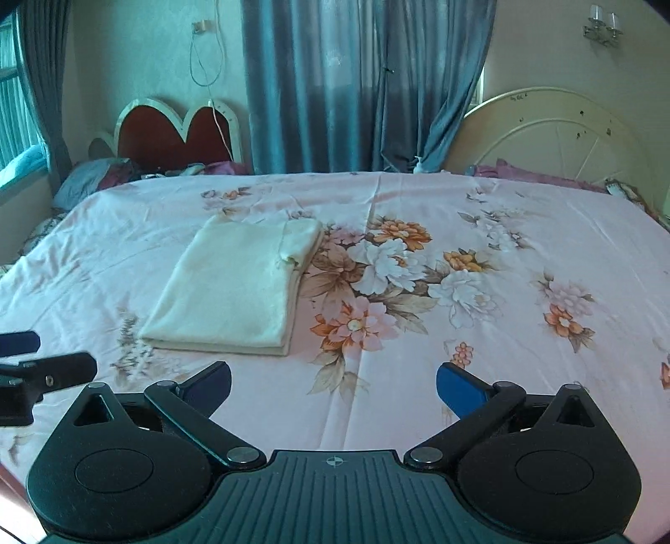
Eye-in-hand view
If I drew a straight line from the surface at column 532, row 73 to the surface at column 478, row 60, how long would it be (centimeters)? 38.5 cm
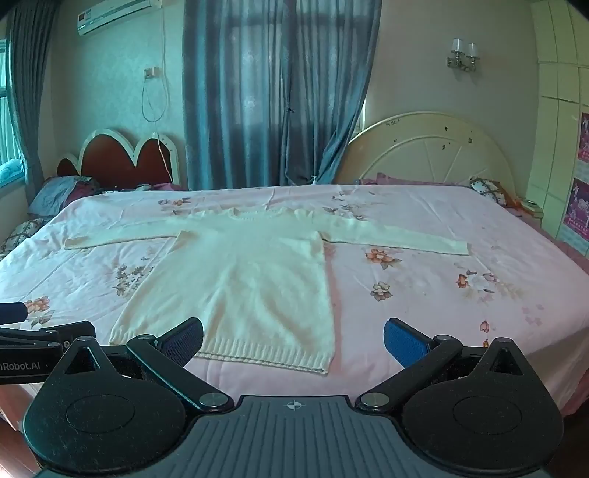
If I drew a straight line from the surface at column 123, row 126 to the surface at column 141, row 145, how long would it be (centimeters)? 30.6 cm
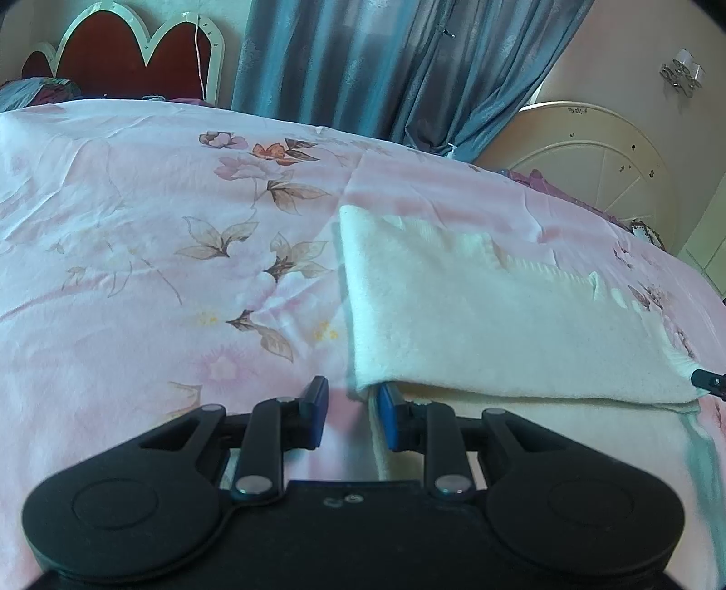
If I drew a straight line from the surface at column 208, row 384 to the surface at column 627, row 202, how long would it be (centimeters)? 236.4 cm
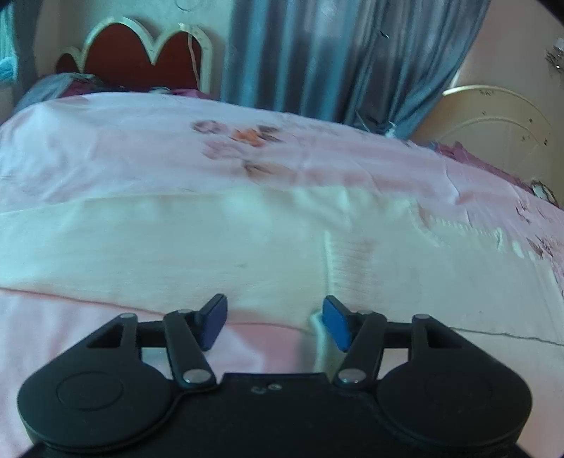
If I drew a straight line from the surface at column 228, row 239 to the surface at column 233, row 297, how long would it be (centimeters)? 5.4 cm
